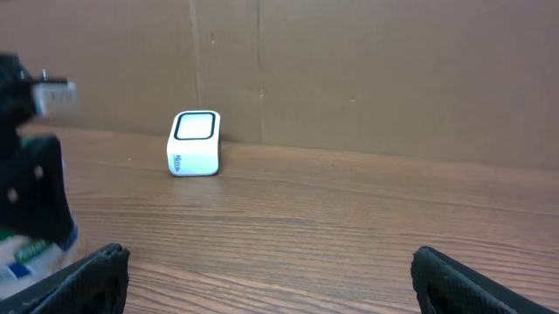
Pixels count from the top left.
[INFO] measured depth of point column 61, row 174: 20.7 cm
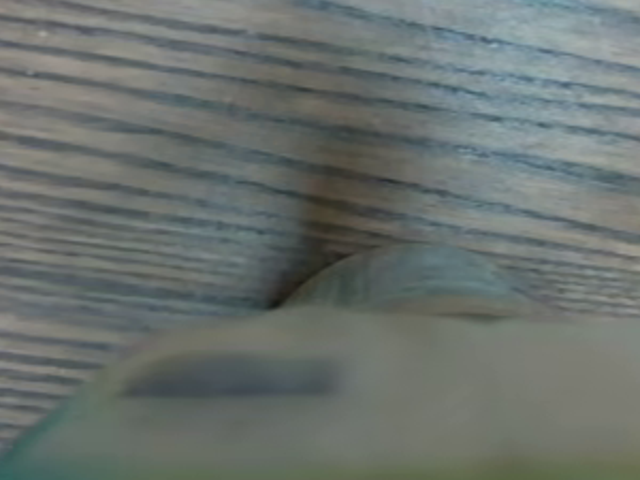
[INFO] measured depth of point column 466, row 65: 13.2 cm
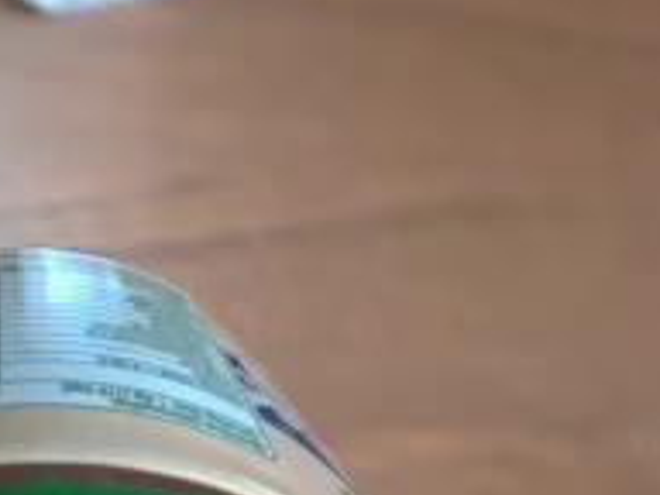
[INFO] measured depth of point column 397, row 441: 55.4 cm
